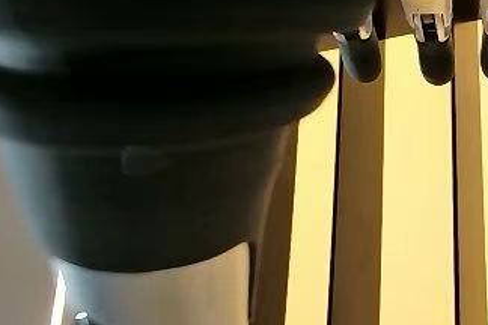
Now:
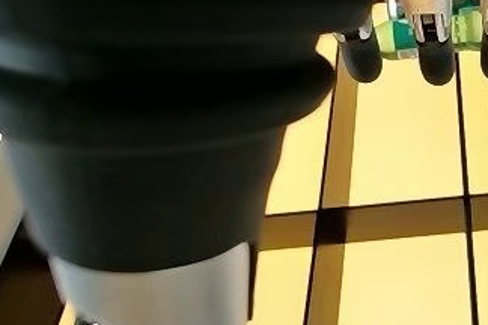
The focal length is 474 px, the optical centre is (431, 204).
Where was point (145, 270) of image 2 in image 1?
on the gripper
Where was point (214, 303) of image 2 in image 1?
on the gripper
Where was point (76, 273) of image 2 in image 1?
on the gripper
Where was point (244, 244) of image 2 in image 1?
on the gripper
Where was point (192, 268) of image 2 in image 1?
on the gripper
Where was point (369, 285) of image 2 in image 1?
out of view
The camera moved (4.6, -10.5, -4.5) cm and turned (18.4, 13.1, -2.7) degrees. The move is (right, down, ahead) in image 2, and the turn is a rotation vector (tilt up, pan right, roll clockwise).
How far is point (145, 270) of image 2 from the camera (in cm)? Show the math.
Match in image 1: it moves with the camera, so can't triangulate
Depth by eye: about 6.2 cm
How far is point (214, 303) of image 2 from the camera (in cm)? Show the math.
Match in image 1: it moves with the camera, so can't triangulate
Depth by eye: about 7.1 cm
